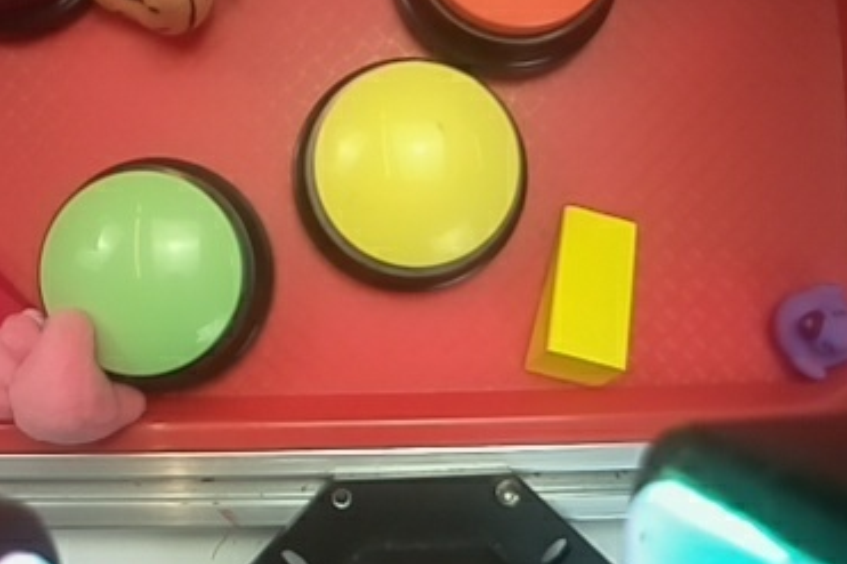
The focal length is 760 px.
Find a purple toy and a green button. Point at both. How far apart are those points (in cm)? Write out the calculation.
Purple toy: at (818, 332), depth ≈ 27.9 cm
Green button: at (151, 268), depth ≈ 25.5 cm
Gap across the image ≈ 24.6 cm
Depth gap = 27.9 - 25.5 = 2.4 cm
Distance = √(gap across the image² + depth gap²) = √(24.6² + 2.4²) = 24.7 cm
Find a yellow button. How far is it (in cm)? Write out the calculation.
Location: (412, 170)
Edges: (410, 60), (410, 288)
Apparent size = 288 - 60 = 228 px
True size ≈ 8.1 cm
Depth = focal length · true size / apparent size = 760 · 8.1 / 228 = 27.0 cm
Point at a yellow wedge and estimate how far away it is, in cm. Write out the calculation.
Location: (587, 295)
Edges: (571, 383), (613, 215)
Apparent size = √((613 - 571)² + (383 - 215)²) = 173 px
True size ≈ 6.6 cm
Depth = focal length · true size / apparent size = 760 · 6.6 / 173 = 29.0 cm
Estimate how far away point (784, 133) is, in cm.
29.8
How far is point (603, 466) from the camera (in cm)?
28.4
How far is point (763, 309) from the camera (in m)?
0.294
